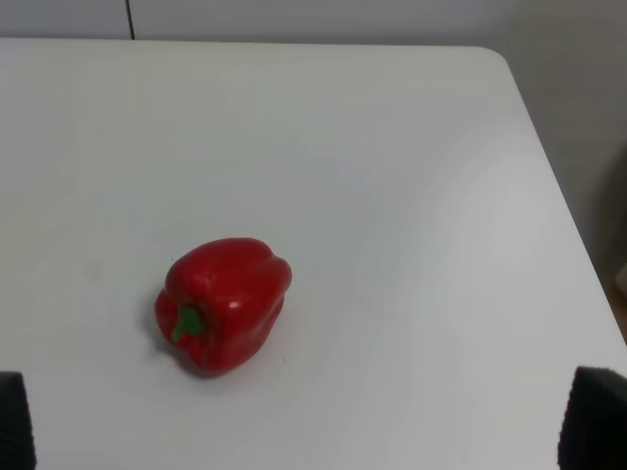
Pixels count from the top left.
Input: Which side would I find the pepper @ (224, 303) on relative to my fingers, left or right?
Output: The pepper @ (224, 303)? left.
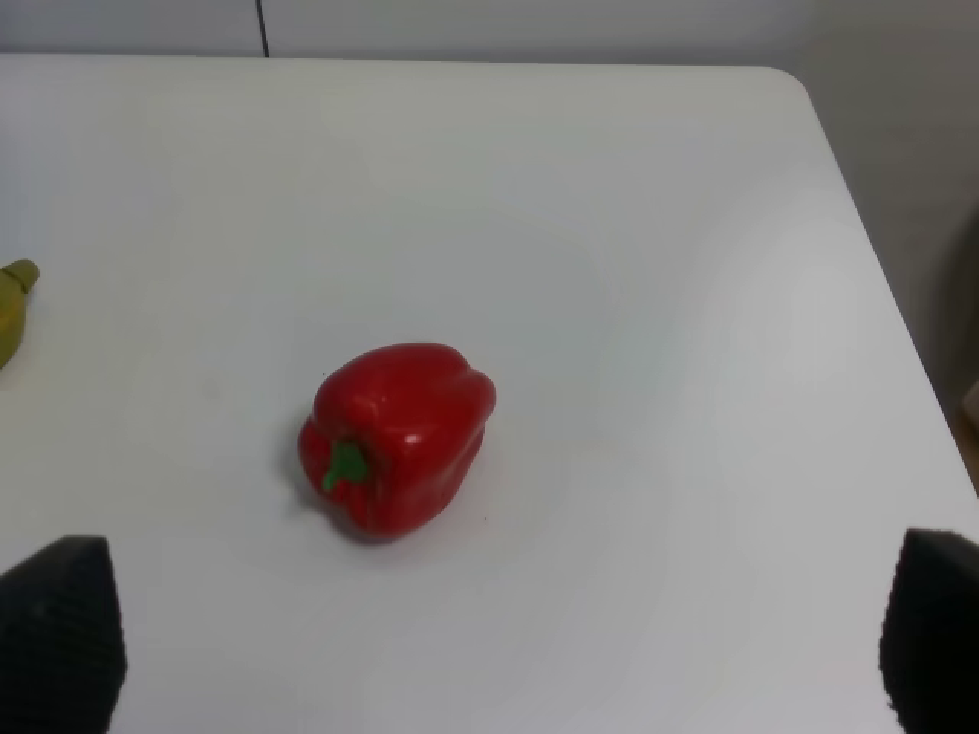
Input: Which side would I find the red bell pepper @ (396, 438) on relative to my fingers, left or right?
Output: The red bell pepper @ (396, 438)? left.
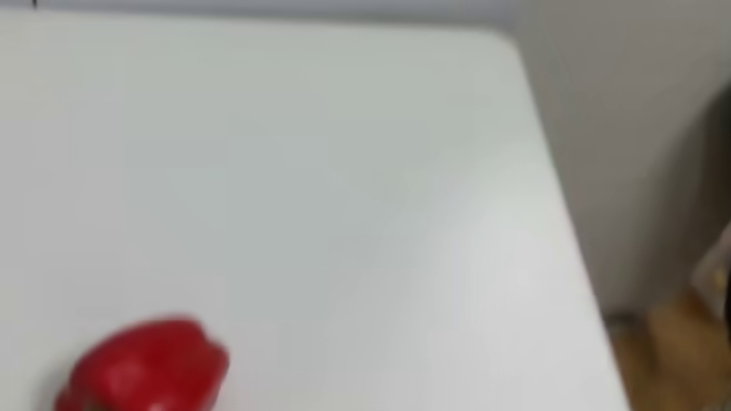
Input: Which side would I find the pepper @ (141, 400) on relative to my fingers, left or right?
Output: The pepper @ (141, 400)? left.
